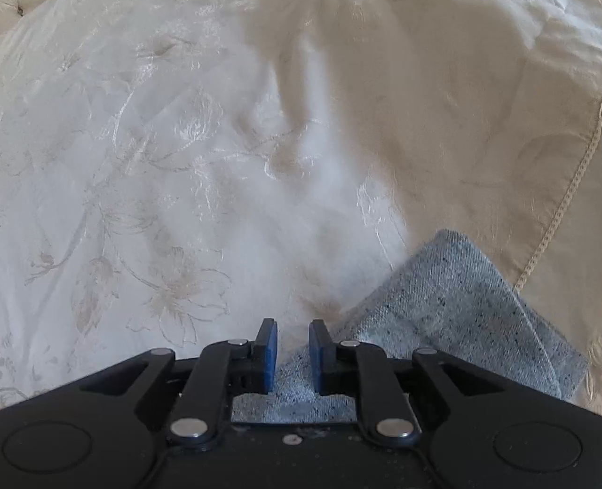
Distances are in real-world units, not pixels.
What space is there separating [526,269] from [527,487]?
0.194m

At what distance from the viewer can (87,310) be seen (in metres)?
0.236

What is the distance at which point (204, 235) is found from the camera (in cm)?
25.3

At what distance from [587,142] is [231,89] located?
321 millimetres

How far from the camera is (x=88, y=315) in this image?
233 mm

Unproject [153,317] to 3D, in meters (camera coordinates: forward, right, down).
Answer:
(0.227, -0.103, 0.051)

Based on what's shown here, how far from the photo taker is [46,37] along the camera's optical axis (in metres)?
0.712

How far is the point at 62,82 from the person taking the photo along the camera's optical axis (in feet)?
1.563

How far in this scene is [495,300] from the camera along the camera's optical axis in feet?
0.542

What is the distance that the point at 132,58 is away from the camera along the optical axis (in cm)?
43.8

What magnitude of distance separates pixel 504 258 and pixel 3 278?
0.444 m

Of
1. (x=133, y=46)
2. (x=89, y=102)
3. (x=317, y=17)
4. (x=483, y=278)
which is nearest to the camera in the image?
(x=483, y=278)

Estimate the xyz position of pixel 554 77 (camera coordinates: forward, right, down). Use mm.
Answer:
(176, 176, -115)

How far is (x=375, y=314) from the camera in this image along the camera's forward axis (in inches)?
6.60

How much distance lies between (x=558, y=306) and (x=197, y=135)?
1.065 ft

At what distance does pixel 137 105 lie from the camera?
1.182ft

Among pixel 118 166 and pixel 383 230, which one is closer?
pixel 383 230

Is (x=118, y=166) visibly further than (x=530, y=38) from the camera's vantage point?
Yes

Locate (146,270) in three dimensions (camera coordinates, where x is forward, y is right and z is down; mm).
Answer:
(247, -117, 20)

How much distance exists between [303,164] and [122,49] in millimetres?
451

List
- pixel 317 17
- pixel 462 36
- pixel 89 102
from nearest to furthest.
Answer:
pixel 462 36 < pixel 317 17 < pixel 89 102

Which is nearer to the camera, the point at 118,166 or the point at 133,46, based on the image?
the point at 118,166

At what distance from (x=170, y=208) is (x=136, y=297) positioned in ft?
0.257
